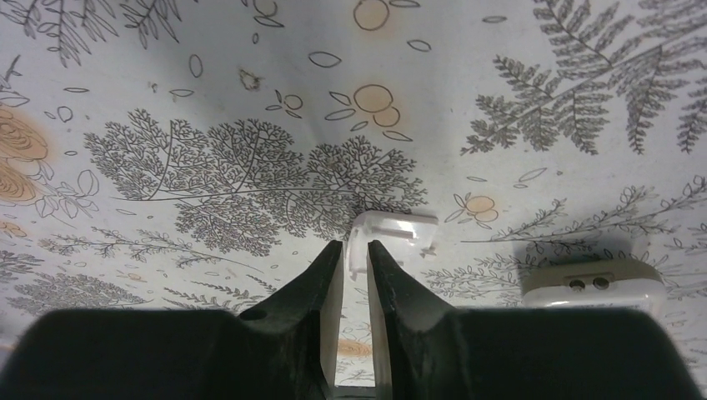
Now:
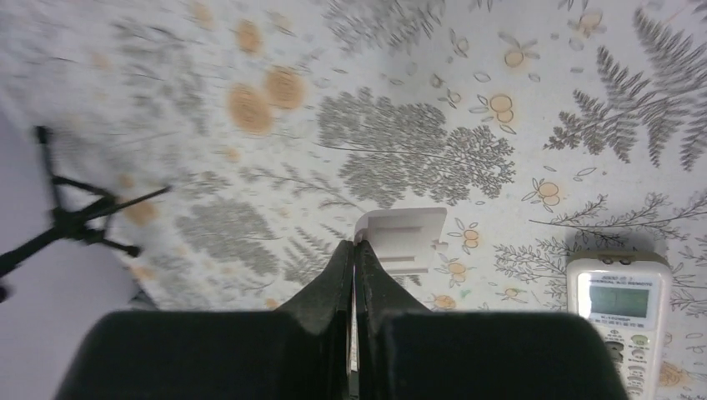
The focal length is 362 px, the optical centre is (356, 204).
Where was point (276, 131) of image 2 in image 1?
[48, 191]
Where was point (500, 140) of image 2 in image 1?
[390, 153]
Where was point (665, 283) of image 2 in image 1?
[657, 303]
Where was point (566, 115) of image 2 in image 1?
[488, 100]
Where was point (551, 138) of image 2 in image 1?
[470, 138]
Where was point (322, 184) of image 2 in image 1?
[163, 243]
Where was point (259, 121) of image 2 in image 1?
[9, 182]
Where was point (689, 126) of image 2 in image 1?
[695, 86]
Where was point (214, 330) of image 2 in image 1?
on the gripper
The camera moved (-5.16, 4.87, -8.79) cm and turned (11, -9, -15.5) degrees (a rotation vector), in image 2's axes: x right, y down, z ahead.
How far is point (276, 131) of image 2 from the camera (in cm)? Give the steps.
In image 1: (48, 191)
Lens distortion: small
Without the rotation = (48, 191) rotated by (-11, 9, 15.5) degrees = (140, 192)
Parallax in x = 140 − 276 = -136 px
Pixels from centre = 140 − 356 = -216 px
Depth = (focal length × move right − pixels from centre × move ahead) / parallax = (362 × (-5.16) − (-216) × (-8.79)) / (-136) = (-1867.92 − 1898.64) / (-136) = -3766.56 / (-136) = 27.7 cm
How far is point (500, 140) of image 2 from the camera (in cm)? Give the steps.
In image 1: (390, 153)
Lens distortion: small
Without the rotation = (390, 153) rotated by (-11, 9, 15.5) degrees = (451, 241)
Parallax in y = 241 − 140 = 101 px
Pixels from centre = 241 − 204 = 37 px
Depth = (focal length × move down − pixels from centre × move ahead) / parallax = (362 × 4.87 − 37 × (-8.79)) / 101 = (1762.94 − (-325.23)) / 101 = 2088.17 / 101 = 20.7 cm
